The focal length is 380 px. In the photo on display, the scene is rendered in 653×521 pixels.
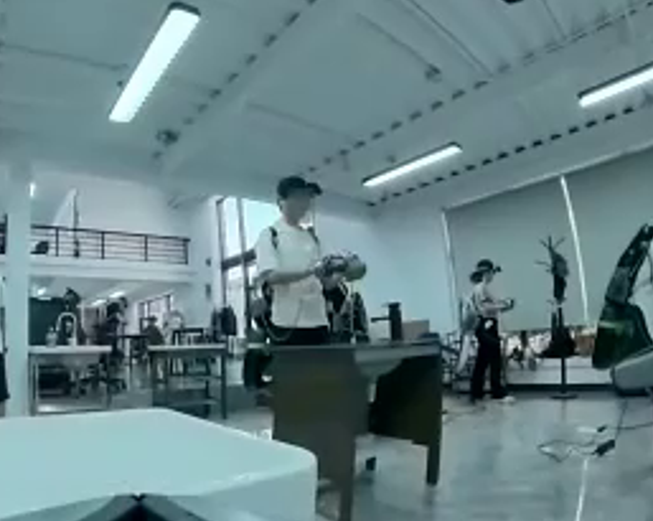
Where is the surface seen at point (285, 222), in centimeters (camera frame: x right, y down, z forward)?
(-23.5, -23.1, 238.7)

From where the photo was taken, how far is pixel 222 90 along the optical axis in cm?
323.3

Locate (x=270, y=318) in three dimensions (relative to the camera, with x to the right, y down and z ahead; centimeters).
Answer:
(-30.9, 33.6, 224.3)

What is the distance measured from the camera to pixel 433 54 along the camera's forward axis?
10.919ft

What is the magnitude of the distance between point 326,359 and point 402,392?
2.527ft

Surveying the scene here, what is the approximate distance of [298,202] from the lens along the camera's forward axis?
234.4 cm

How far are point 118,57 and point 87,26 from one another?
389mm

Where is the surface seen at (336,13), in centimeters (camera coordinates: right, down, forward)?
(17.4, -157.1, 245.2)

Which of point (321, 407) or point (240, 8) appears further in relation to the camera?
point (240, 8)

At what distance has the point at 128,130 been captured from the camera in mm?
3421

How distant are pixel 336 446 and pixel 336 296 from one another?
2.722 m

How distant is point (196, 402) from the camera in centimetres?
382.7

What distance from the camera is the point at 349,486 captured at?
4.924ft

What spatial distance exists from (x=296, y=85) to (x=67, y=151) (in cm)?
229.6

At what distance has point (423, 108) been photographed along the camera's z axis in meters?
4.143

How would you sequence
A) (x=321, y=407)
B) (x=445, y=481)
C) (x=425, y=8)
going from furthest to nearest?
(x=425, y=8)
(x=445, y=481)
(x=321, y=407)

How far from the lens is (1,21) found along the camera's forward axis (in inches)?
68.11

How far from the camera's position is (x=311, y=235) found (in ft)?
8.041

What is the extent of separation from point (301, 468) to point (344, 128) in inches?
161.20

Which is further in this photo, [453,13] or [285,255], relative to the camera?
[453,13]

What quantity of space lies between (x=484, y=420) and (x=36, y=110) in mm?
4973

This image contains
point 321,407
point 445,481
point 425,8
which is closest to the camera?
point 321,407

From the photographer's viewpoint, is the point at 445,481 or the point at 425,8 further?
the point at 425,8
